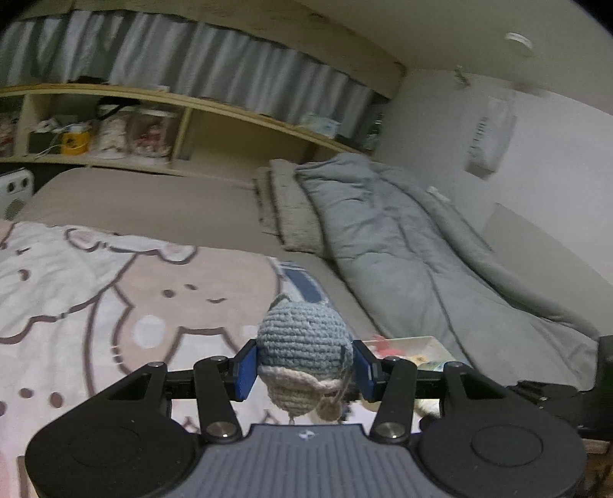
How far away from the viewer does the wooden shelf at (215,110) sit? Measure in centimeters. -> 86.5 centimeters
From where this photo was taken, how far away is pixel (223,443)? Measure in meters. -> 0.056 meters
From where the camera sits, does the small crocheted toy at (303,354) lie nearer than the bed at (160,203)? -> yep
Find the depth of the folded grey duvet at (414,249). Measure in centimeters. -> 76.3 centimeters
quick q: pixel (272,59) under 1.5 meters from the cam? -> yep
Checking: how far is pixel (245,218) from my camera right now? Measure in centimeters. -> 90.5 centimeters
